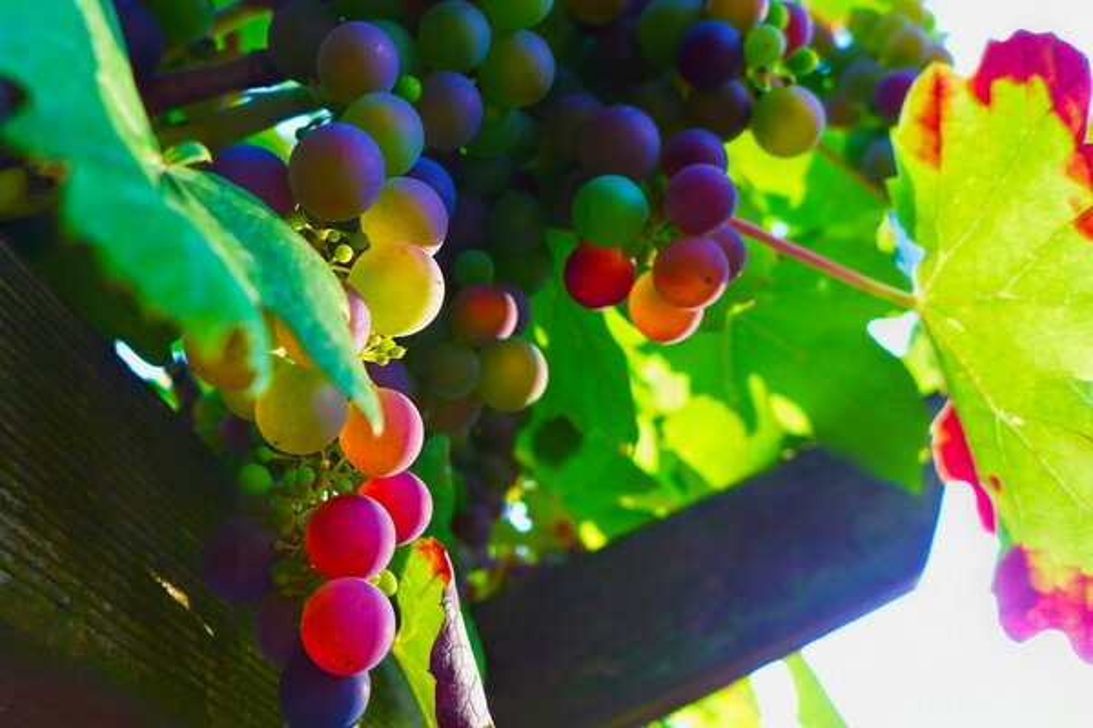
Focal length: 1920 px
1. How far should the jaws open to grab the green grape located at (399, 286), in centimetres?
1.5 cm
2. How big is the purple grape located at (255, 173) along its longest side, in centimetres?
1.4 cm
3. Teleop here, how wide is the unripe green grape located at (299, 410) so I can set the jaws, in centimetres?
1.3 cm
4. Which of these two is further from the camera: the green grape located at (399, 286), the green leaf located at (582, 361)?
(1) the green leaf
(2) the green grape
1
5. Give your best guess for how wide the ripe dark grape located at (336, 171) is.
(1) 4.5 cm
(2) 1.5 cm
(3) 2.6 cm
2
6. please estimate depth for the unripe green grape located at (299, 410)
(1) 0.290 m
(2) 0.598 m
1
